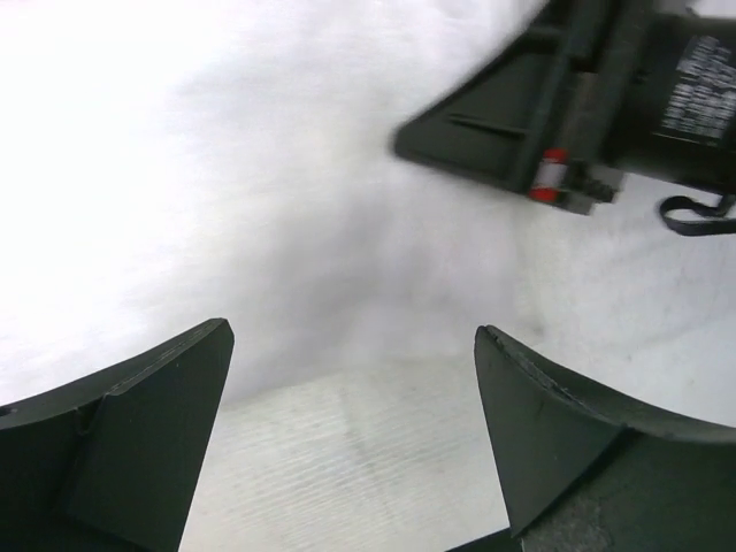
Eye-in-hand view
What's the distance to the spot at 514,488 from the camera position? Answer in metres.

about 0.108 meters

Depth of the spot at 699,529 from the viewer? Answer in metres.

about 0.053 meters

depth of the spot at 436,209
Answer in metres.

about 0.260 meters

Checking: how far is the spot at 621,345 from the spot at 514,488? Answer in metres.

about 0.232 meters

